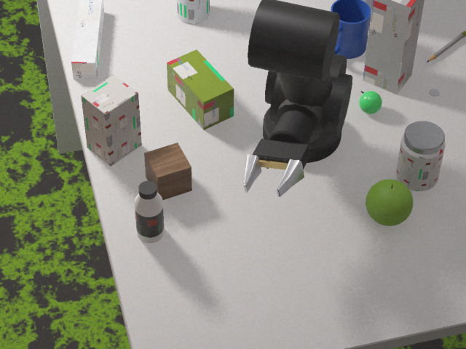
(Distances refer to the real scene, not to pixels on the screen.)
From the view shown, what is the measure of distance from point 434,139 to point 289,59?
355 millimetres

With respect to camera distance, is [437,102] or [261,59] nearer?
[261,59]

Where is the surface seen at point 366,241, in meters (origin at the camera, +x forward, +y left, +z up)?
(2.045, -0.227, -0.115)

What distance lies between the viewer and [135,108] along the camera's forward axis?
2105 mm

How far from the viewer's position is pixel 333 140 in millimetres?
2154

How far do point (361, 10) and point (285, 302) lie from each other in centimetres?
66.8

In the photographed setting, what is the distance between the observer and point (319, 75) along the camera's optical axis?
1.844 meters

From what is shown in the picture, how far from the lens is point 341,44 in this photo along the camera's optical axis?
2.321 metres

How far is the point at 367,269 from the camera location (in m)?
2.006

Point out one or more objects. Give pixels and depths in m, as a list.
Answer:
- box (200, 89): 2.180 m
- cube (169, 171): 2.062 m

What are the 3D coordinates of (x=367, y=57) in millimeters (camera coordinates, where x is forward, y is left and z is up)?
(2256, -252, 221)

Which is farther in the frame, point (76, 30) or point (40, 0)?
point (40, 0)

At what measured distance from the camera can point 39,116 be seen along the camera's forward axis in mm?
3196

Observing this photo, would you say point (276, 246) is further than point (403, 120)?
No

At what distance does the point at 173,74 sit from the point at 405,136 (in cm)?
45.5

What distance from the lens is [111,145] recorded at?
211.5 centimetres

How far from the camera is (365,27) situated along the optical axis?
2298 millimetres

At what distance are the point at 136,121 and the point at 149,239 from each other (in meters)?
0.230
